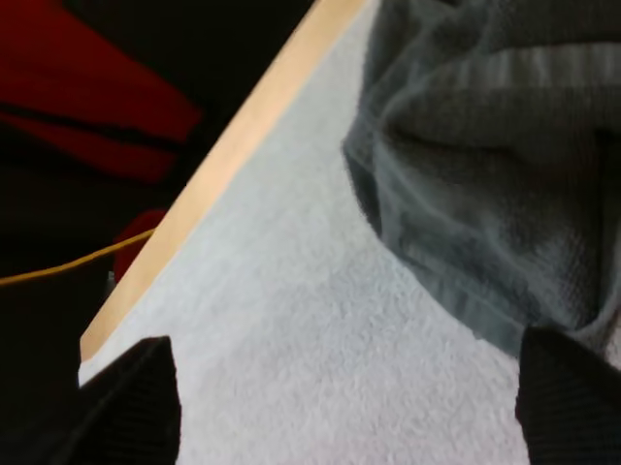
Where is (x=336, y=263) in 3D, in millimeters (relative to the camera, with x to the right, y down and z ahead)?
(12, 14, 390)

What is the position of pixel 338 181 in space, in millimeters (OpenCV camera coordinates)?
(14, -41, 400)

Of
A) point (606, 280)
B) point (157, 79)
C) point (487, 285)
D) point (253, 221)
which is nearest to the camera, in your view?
point (606, 280)

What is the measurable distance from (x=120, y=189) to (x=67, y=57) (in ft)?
1.119

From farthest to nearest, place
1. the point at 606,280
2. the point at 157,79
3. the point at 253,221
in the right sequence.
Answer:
1. the point at 157,79
2. the point at 253,221
3. the point at 606,280

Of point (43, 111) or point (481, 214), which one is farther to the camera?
point (43, 111)

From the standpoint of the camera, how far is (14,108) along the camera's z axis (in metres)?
1.100

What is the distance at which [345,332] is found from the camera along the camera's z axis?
0.373 meters

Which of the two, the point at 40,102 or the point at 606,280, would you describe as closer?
the point at 606,280

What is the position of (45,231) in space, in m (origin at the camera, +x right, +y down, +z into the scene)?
(-0.560, -0.022, 1.224)

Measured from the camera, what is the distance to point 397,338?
0.337 metres

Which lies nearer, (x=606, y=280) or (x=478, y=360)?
(x=606, y=280)

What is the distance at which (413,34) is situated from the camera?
11.88 inches

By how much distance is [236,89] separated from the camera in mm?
1156

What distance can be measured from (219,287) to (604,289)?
339 millimetres

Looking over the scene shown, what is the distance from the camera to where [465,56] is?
10.16 inches

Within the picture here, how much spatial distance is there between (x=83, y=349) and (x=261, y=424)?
0.448 m

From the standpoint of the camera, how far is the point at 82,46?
3.436 ft

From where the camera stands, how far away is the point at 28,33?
39.51 inches

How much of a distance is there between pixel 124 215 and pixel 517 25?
1187 millimetres

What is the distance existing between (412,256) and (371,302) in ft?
0.197

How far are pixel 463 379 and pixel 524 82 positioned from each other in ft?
0.487

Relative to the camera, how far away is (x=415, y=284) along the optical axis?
332mm
